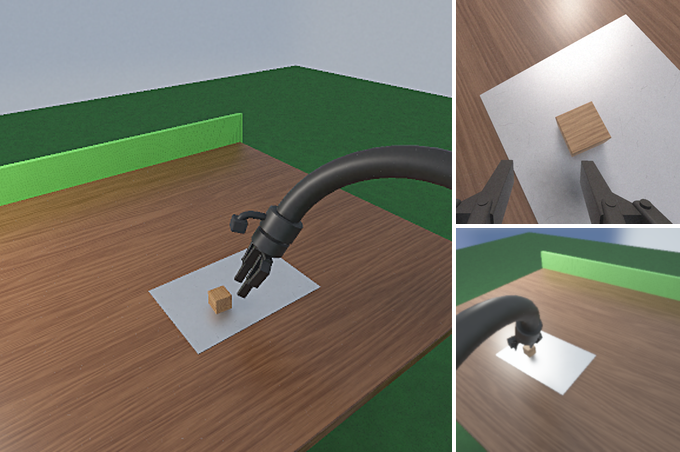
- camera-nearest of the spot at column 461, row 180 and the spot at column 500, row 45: spot at column 461, row 180
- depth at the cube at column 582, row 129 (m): 0.160
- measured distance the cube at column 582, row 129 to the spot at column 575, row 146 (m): 0.017
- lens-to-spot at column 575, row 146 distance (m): 0.156
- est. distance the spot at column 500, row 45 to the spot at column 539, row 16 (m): 0.068
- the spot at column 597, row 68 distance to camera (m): 0.220
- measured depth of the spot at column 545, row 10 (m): 0.251
